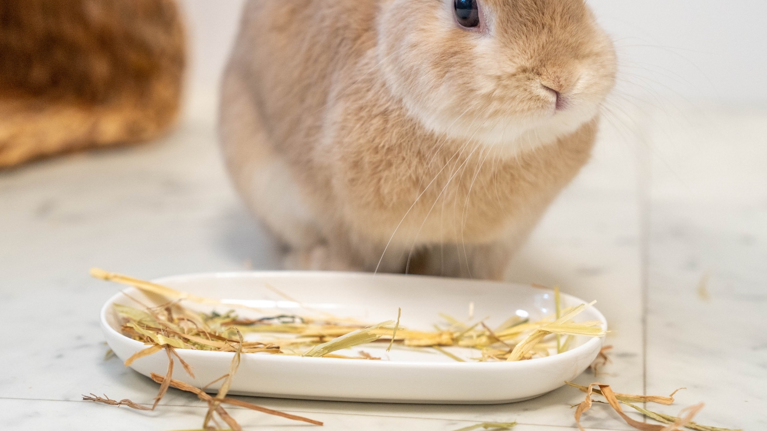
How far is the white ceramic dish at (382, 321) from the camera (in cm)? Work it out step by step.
Edges: (105, 334), (602, 340)
True size ≈ 19.4 cm
Apparent size = √((602 - 105)² + (340 - 334)²) = 497 px
Focal length ≈ 1780 px
Distance = focal length × true size / apparent size = 1780 × 19.4 / 497 = 69.5 cm
